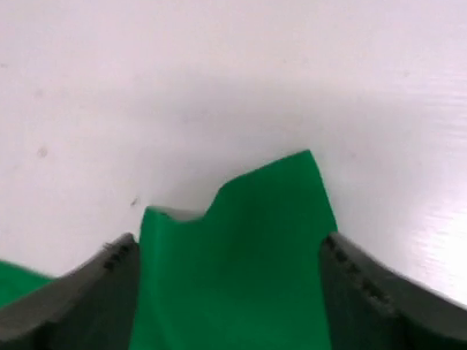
TCP to the sleeve at (250, 227) along tool axis: 8.5 cm
hand lateral shift for the sleeve at (250, 227): Right 1.4 cm
